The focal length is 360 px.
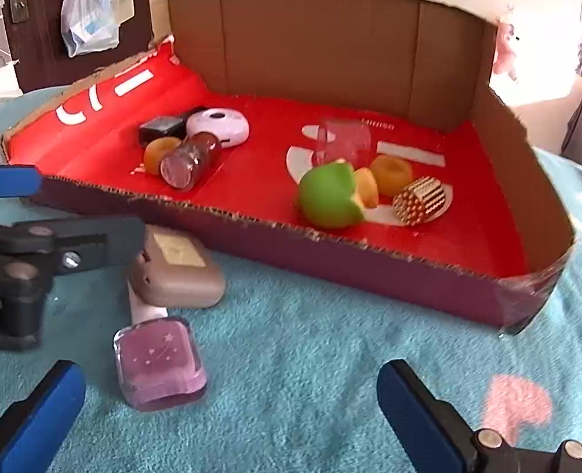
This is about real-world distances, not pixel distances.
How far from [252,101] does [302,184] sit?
0.705 feet

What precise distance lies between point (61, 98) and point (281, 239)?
0.236 m

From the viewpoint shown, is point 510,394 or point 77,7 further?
point 77,7

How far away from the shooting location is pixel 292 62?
0.360m

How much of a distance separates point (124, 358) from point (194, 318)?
4.4cm

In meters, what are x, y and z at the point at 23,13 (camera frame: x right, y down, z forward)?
(-0.681, -0.639, 0.616)

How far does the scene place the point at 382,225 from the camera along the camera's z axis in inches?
8.91

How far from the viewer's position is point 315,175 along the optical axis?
0.686ft

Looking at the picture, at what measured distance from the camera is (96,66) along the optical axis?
0.993 meters

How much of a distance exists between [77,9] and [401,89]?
38.56 inches

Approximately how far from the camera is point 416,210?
21.8cm

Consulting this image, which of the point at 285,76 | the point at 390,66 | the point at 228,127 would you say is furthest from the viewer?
the point at 285,76

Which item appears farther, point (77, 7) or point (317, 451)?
point (77, 7)

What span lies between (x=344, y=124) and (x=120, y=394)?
0.238 meters

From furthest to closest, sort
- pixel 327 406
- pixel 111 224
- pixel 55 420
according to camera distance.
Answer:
pixel 327 406 > pixel 111 224 > pixel 55 420

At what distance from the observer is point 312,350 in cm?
15.8

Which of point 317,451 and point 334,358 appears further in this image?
point 334,358

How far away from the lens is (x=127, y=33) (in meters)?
1.105

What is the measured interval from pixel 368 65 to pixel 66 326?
35.6 cm

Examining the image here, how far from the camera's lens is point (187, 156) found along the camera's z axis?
0.749 ft

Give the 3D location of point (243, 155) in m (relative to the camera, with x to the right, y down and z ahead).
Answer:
(-0.037, -0.065, 0.280)

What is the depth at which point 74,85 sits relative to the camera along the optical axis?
0.253 m

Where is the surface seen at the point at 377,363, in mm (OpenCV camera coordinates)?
(42, 58, 155)
